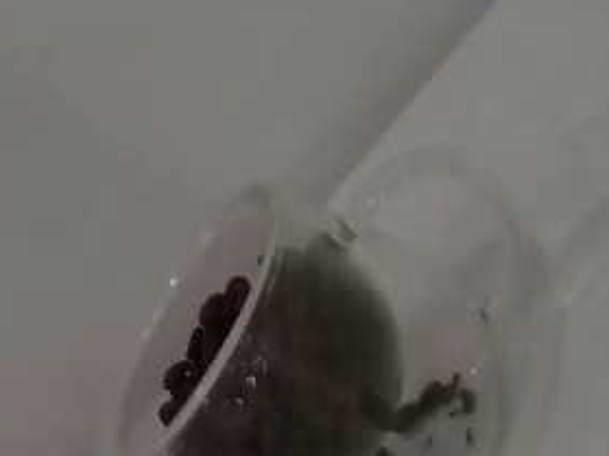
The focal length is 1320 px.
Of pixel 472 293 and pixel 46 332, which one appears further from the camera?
pixel 46 332

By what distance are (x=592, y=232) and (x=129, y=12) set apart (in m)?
0.228

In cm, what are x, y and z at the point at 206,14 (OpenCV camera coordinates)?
(-3.8, -8.3, 51.0)

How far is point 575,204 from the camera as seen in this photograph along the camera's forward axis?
1.183 feet

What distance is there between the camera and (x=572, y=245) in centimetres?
35.0

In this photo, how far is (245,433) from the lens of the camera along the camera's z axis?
30.2cm

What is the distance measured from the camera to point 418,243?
1.421ft

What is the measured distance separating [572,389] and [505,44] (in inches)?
7.03

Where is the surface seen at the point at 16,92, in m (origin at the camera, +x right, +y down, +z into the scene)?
(-0.114, -0.054, 0.516)

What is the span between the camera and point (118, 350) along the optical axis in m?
0.588

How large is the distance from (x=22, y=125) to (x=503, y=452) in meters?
0.271

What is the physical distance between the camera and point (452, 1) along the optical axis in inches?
20.41

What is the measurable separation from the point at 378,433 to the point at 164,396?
6.9cm

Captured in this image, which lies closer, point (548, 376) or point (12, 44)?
point (548, 376)

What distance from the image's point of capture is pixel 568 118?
39.0 centimetres

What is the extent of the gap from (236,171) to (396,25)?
3.48 inches

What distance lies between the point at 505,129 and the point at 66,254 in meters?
0.216

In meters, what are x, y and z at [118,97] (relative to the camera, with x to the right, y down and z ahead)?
(-0.074, -0.052, 0.523)

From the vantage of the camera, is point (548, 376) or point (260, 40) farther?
point (260, 40)

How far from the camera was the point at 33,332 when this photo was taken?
577mm

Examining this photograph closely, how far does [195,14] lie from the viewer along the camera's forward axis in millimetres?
509
